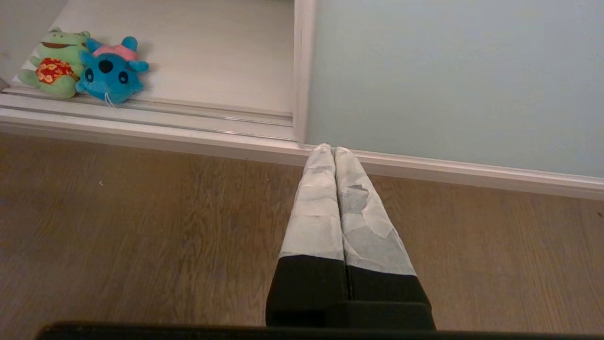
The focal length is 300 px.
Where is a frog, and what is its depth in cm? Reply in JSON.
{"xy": [53, 78], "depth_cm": 70.6}
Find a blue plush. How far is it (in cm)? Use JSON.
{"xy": [110, 80], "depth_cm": 69.5}
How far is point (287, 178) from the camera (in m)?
0.787
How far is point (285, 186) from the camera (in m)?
0.776
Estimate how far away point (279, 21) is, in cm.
92.9
